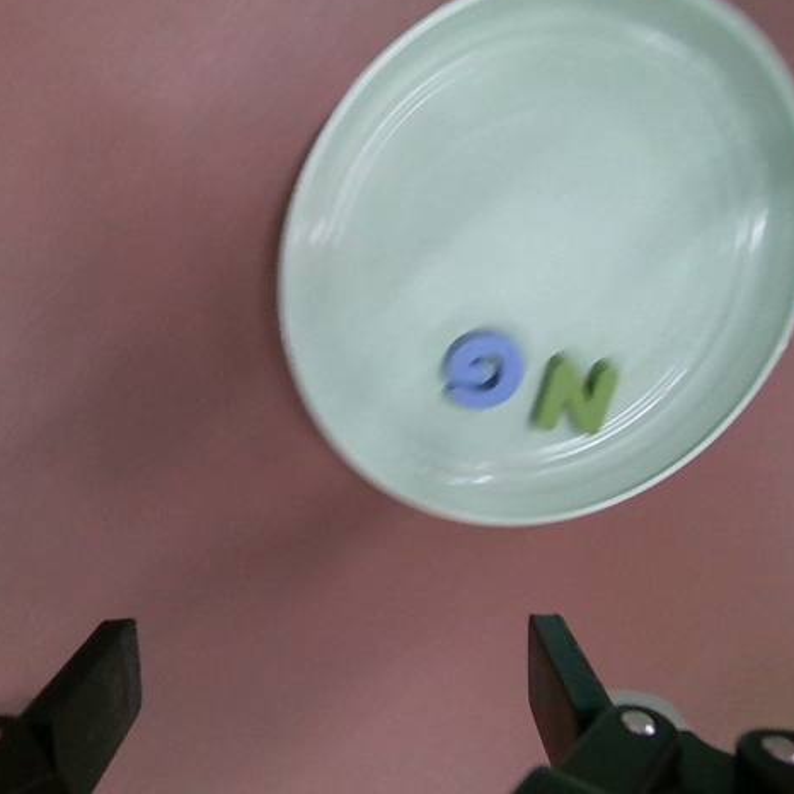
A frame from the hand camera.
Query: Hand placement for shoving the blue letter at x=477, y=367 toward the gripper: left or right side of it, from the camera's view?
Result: Right.
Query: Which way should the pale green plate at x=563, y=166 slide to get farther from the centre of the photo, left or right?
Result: Right.
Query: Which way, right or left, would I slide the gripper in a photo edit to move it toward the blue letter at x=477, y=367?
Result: Right.
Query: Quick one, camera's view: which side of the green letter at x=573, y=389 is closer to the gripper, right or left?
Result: Left.
